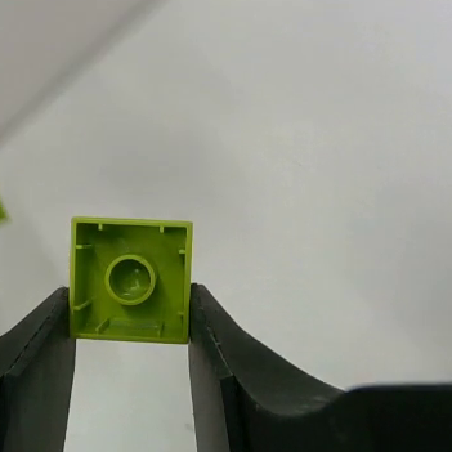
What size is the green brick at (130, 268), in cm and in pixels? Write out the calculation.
Actual span ≈ 3.0 cm
Endpoints: (128, 339), (132, 220)
Span in pixels = sqrt((132 - 128)^2 + (339 - 220)^2) = 119 px
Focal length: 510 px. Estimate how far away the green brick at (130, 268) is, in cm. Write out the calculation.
Distance from the camera = focal length * actual span / span in pixels = 510 * 3.0 / 119 = 12.9 cm
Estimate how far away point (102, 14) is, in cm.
71.2
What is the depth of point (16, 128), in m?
0.763
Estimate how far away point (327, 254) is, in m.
0.417
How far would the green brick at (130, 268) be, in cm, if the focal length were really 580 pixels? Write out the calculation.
Distance from the camera = focal length * actual span / span in pixels = 580 * 3.0 / 119 = 14.6 cm
